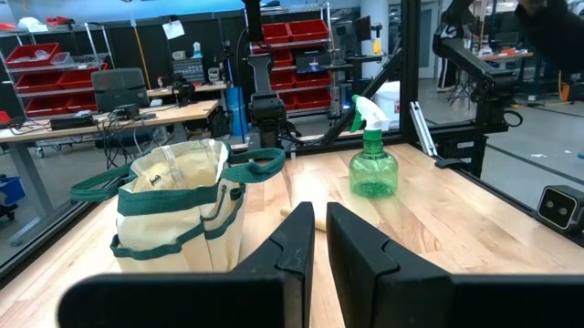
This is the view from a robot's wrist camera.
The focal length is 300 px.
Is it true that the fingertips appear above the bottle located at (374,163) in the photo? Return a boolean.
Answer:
False.
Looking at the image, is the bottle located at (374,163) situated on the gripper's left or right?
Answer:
Confirmed: right.
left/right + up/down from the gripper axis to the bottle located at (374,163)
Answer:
You'd move 124 millimetres right and 110 millimetres down.
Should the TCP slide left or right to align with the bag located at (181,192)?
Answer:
The answer is left.
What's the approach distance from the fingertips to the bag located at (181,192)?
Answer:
The bag located at (181,192) is 137 millimetres ahead.
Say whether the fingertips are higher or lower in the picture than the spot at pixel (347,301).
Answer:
The fingertips are higher in the picture.
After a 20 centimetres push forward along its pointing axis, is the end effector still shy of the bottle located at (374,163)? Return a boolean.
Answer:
true
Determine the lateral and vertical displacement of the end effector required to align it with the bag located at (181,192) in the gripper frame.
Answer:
Move the gripper 110 millimetres left and 54 millimetres down.
